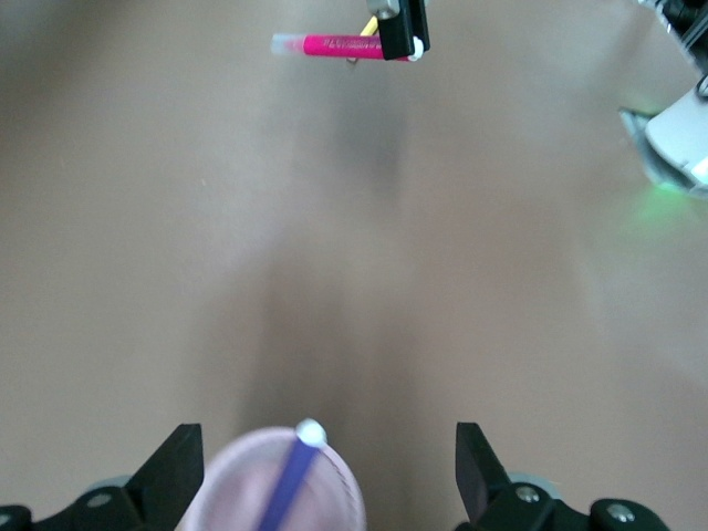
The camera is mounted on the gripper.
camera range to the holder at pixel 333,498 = 25.7 cm
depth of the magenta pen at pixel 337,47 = 39.7 cm
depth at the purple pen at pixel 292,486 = 25.2 cm
